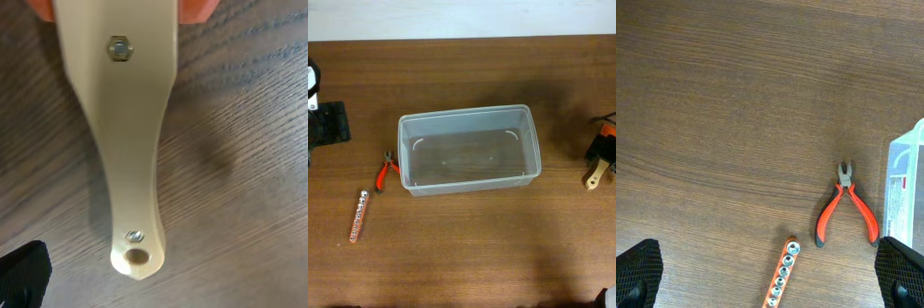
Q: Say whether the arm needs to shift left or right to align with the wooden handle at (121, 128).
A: left
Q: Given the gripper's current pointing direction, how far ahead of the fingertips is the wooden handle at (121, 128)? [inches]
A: 0.7 inches
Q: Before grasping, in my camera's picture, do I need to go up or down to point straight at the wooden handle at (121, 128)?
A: up
